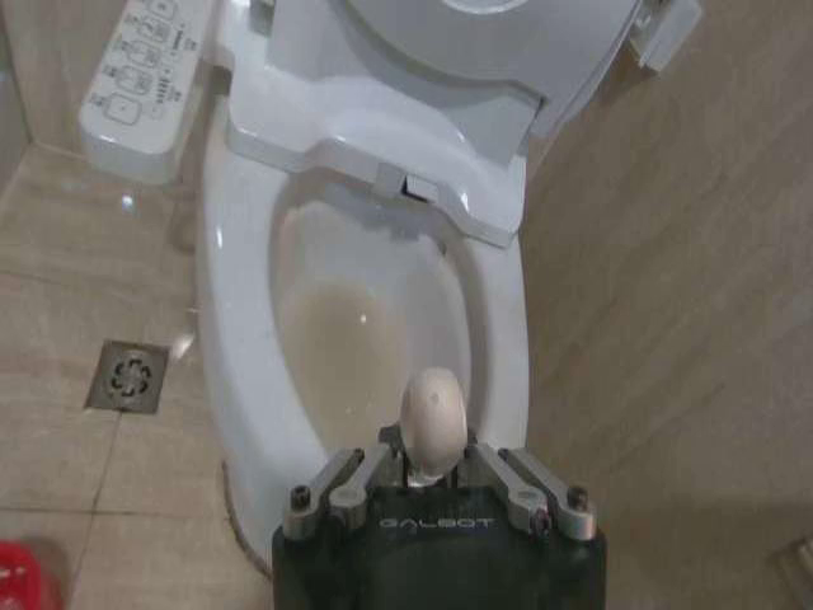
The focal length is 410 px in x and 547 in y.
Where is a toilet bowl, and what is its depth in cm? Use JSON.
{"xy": [337, 289], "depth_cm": 60.9}
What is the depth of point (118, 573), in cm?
58.0
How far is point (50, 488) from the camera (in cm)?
59.4
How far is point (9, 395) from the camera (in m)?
0.628
